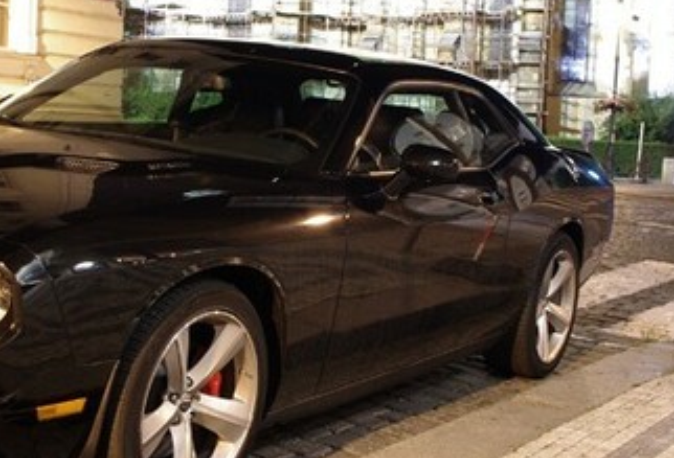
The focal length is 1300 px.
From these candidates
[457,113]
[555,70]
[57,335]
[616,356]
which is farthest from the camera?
[555,70]

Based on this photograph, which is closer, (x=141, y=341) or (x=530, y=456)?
(x=141, y=341)

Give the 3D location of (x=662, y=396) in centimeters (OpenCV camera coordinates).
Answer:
(164, 84, 675)

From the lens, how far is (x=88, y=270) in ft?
11.8

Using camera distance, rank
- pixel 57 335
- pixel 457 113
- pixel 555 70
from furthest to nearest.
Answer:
pixel 555 70
pixel 457 113
pixel 57 335

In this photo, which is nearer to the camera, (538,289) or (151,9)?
(538,289)

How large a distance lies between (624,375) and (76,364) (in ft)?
14.3

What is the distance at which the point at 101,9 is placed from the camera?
72.5ft

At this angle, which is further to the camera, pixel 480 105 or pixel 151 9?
pixel 151 9

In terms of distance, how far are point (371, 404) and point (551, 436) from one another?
84cm

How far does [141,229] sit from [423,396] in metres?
2.83

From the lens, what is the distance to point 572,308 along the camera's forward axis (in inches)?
286

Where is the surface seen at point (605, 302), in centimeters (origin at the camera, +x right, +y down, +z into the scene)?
(204, 55, 1009)

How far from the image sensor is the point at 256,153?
489 cm

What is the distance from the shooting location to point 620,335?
868 cm

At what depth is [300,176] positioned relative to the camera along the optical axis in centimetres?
473

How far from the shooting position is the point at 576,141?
46.5 meters

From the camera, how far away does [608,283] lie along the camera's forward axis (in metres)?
11.2

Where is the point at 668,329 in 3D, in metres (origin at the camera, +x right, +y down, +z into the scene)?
(2.22, 0.67, 8.97)

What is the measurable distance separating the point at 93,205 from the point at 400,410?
101 inches

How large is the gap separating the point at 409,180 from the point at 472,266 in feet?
2.63

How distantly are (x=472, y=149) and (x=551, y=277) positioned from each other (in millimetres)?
1035

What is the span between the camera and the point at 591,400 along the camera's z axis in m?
6.56
